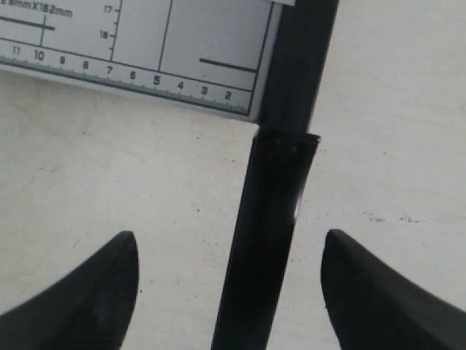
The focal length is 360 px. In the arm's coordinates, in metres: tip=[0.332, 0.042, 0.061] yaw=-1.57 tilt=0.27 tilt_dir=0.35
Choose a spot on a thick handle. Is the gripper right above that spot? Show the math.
Thick handle: at (266, 249)
Spot straight below the gripper: (230, 254)
Error right in the picture: about 0.012 m
Error up in the picture: about 0.005 m
Picture right, in the arm's axes = (cos(yaw), sin(yaw)) = (cos(-1.57), sin(-1.57)) = (0.001, -1.000)
Picture up, in the arm's axes = (-sin(yaw), cos(yaw)) = (1.000, 0.001)
Move = error right * picture right + error up * picture up = 0.012 * (0.001, -1.000) + 0.005 * (1.000, 0.001) = (0.005, -0.012) m
Goal = tip + move = (0.332, 0.042) + (0.005, -0.012) = (0.337, 0.030) m
Distance to move = sqrt(0.005^2 + (-0.012)^2) = 0.013 m
Lined up (within 0.02 m)? 0.013 < 0.02, so yes
